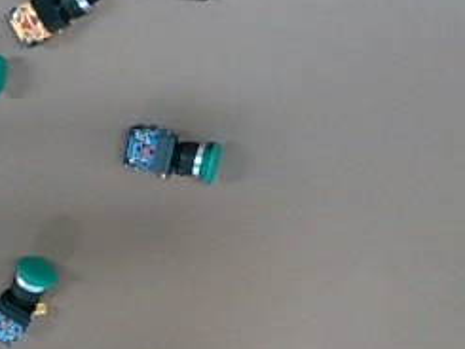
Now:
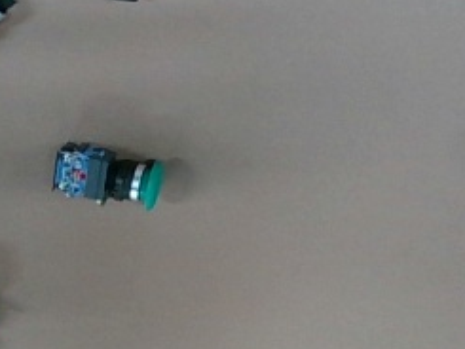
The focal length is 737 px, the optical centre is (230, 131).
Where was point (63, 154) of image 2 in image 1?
[135, 131]
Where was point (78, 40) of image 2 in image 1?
[153, 33]
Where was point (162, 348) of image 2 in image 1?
[208, 319]
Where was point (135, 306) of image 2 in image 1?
[186, 278]
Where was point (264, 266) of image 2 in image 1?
[305, 243]
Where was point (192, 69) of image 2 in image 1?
[251, 61]
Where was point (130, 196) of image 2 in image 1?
[192, 171]
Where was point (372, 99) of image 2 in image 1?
[406, 93]
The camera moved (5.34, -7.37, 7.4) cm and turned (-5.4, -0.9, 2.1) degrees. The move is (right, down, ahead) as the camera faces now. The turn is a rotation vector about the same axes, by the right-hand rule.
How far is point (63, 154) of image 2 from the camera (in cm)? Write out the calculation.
Same point in image 1: (135, 131)
Lens distortion: small
Without the rotation = (135, 131) rotated by (5.4, 0.9, -2.1) degrees = (145, 65)
Parallax in y = 65 − 154 = -89 px
Pixels from centre = 65 − 131 = -66 px
Depth = (focal length × move down − pixels from centre × move ahead) ÷ parallax = (737 × (-7.37) − (-66) × 7.4) ÷ (-89) = (-5431.69 − (-488.4)) ÷ (-89) = -4943.29 ÷ (-89) = 55.5 cm
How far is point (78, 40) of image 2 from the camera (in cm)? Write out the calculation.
Same point in image 1: (153, 33)
Lens distortion: small
Without the rotation = (153, 33) rotated by (5.4, 0.9, -2.1) degrees = (159, -36)
Parallax in x = 159 − 78 = 81 px
Pixels from centre = 159 − 230 = -71 px
Depth = (focal length × move right − pixels from centre × move ahead) ÷ parallax = (737 × 5.34 − (-71) × 7.4) ÷ 81 = (3935.58 − (-525.4)) ÷ 81 = 4460.98 ÷ 81 = 55.1 cm
